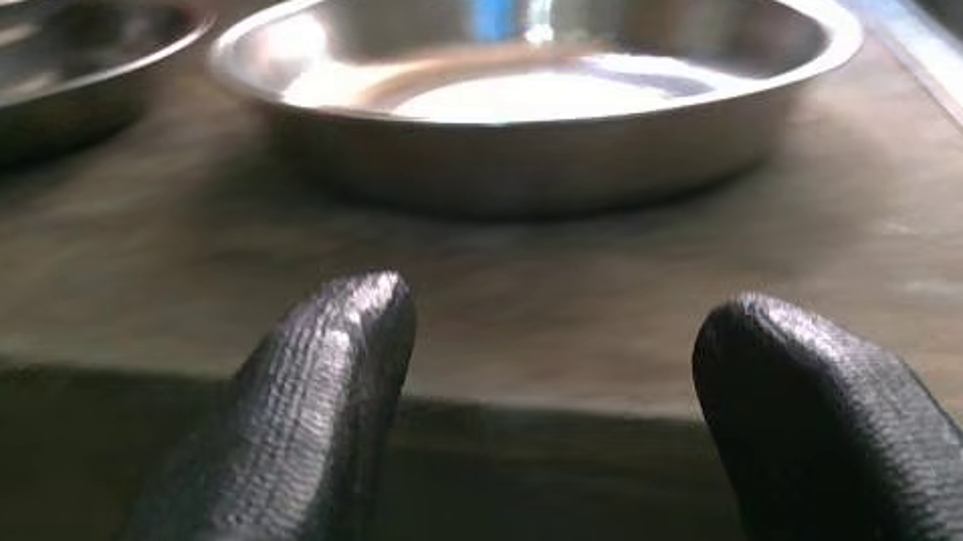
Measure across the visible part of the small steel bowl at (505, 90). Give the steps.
Physical size ≈ 14.1 cm
Edge pixels: (233, 90), (798, 90)
Size in the image = 798 - 233 = 565 px
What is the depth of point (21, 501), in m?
0.180
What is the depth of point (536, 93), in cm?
28.6
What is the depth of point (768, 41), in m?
0.276
